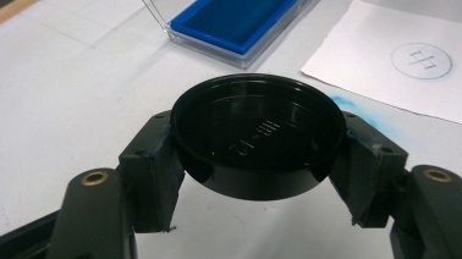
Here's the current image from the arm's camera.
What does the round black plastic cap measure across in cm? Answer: 5.3
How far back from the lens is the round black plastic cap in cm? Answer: 9.1
